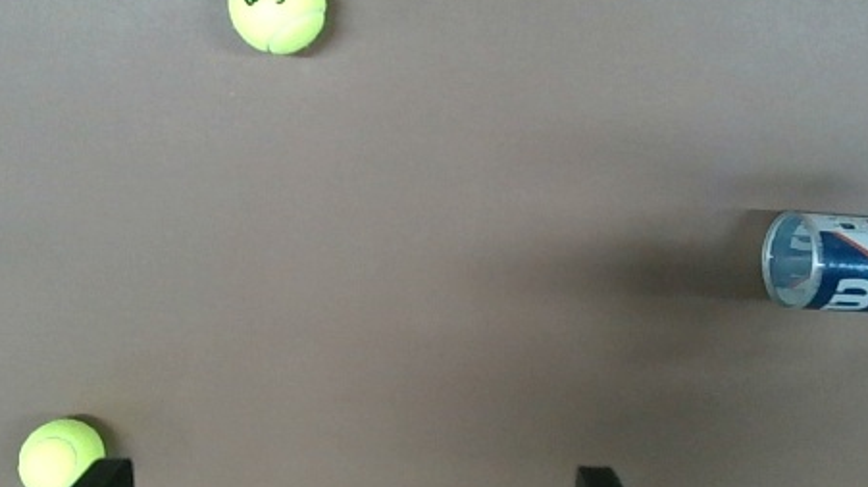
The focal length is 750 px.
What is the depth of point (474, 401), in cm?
64.6
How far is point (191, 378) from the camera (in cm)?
64.8
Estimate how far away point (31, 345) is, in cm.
64.4
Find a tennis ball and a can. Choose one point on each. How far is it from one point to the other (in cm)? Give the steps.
Tennis ball: at (278, 4), depth ≈ 51.3 cm
Can: at (826, 260), depth ≈ 53.9 cm
Difference in the image plane ≈ 43.2 cm
Depth difference = 53.9 - 51.3 = 2.6 cm
Distance = √(difference in the image plane² + depth difference²) = √(43.2² + 2.6²) = 43.3 cm
